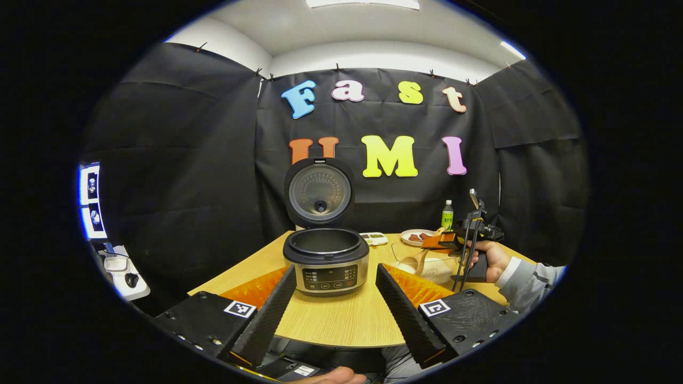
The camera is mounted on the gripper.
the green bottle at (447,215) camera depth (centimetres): 75
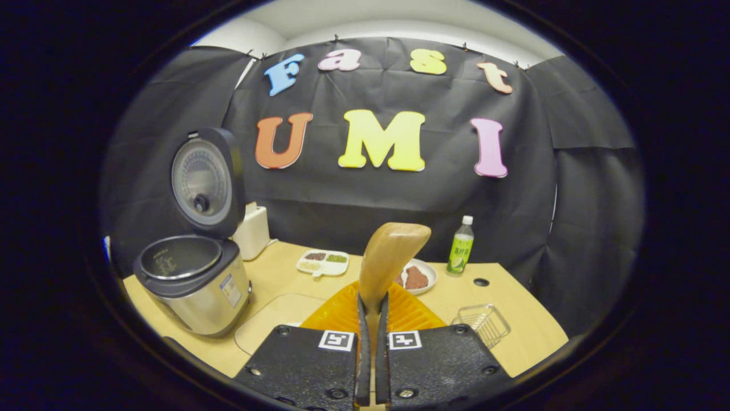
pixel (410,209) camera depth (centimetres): 69
